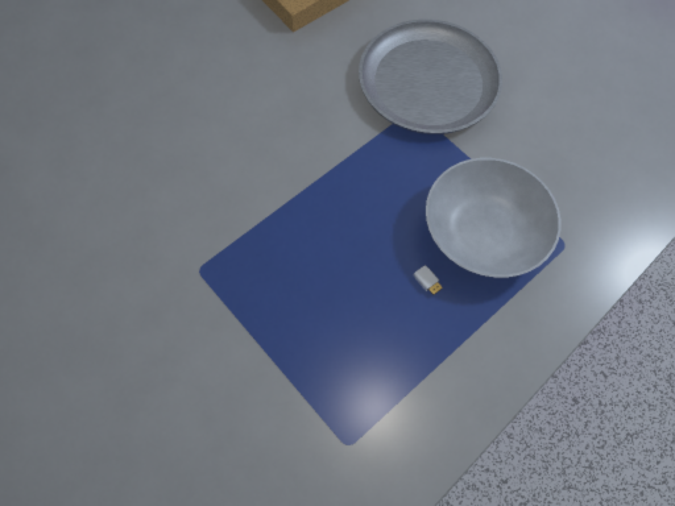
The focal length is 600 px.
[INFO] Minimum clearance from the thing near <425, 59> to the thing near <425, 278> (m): 0.186 m
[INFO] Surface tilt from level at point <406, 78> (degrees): 0 deg
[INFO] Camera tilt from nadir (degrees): 24 deg
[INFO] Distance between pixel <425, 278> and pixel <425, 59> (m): 0.340 m
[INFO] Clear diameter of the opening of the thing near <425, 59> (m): 0.189 m
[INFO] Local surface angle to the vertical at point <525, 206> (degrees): 50 deg
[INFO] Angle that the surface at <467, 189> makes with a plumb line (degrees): 51 deg
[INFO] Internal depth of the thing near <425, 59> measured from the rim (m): 0.016 m
